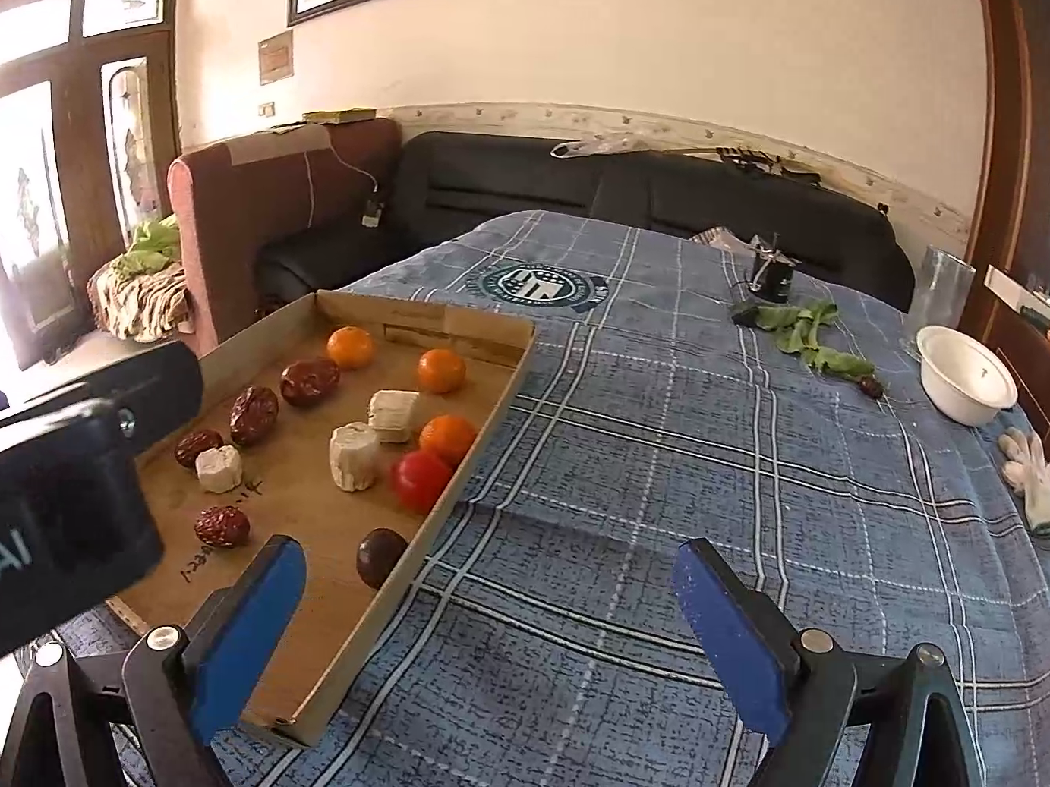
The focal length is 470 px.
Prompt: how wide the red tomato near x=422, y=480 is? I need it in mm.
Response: 27 mm

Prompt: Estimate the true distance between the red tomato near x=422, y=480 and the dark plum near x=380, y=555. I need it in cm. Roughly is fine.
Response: 5 cm

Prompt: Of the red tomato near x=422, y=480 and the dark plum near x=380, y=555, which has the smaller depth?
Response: The dark plum

